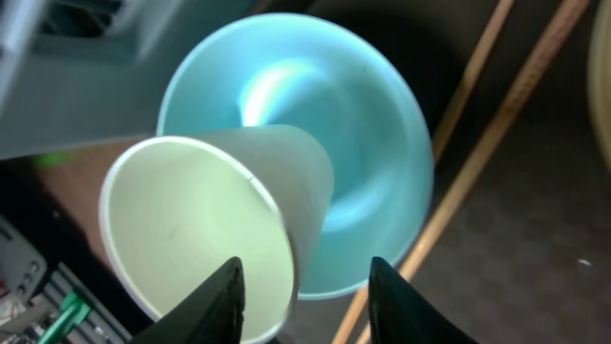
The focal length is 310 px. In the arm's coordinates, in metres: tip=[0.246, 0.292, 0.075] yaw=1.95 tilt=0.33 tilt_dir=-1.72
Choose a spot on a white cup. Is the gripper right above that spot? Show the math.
White cup: pixel (217, 196)
Going straight down, the gripper lands at: (302, 284)
Error right in the picture ≈ -0.055 m
Error up in the picture ≈ 0.008 m
Picture right, in the arm's axes = (cos(yaw), sin(yaw)) = (cos(1.95), sin(1.95)) = (-0.370, 0.929)
Picture up, in the arm's axes = (-sin(yaw), cos(yaw)) = (-0.929, -0.370)
Move = error right × picture right + error up × picture up = -0.055 × (-0.370, 0.929) + 0.008 × (-0.929, -0.370) = (0.013, -0.054) m
Goal = tip + move = (0.246, 0.292) + (0.013, -0.054) = (0.259, 0.238) m
Distance to move = √(0.013² + (-0.054)²) = 0.056 m
Lined up (within 0.02 m)? 0.056 ≥ 0.02, so no
